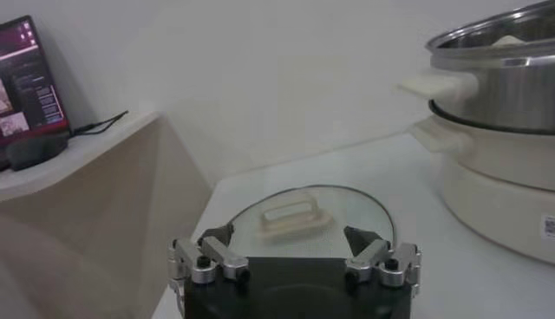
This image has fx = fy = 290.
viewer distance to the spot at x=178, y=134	0.677 meters
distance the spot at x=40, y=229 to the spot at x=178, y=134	0.527 meters
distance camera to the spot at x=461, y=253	0.322 meters
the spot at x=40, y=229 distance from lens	0.806 meters
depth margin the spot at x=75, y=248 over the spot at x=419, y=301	0.540 meters
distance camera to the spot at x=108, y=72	0.627 meters
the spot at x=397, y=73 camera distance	0.587 meters
